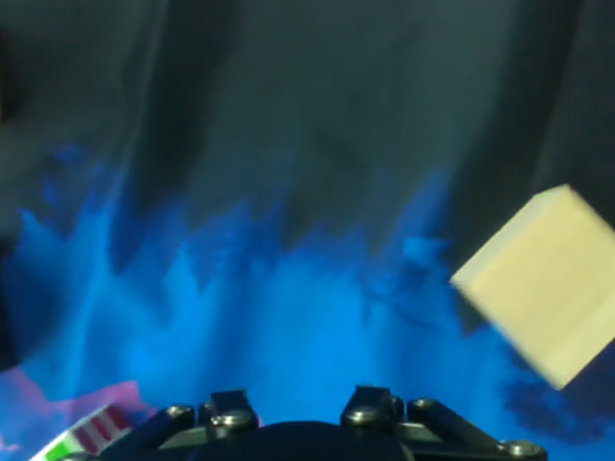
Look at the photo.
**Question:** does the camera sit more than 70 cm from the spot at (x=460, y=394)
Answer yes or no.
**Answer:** no

